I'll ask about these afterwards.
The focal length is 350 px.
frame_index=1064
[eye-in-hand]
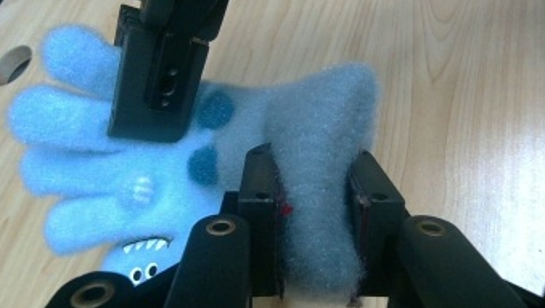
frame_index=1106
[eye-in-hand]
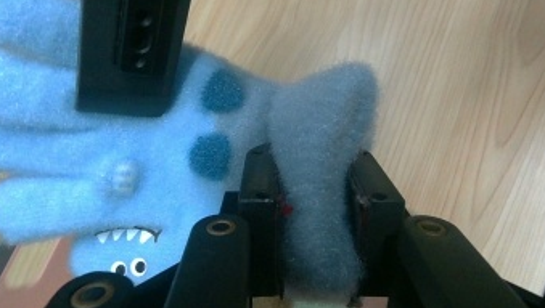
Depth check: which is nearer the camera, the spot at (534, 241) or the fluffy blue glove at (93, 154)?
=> The fluffy blue glove at (93, 154).
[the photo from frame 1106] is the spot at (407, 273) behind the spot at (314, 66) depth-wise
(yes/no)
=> No.
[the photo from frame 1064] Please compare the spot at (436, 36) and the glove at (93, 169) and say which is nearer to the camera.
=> The glove at (93, 169).
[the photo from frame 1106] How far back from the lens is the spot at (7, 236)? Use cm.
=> 10.6 centimetres.
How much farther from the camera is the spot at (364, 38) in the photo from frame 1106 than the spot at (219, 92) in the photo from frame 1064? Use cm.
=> 16.9 centimetres.
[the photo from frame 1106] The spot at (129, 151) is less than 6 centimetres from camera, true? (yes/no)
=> No.
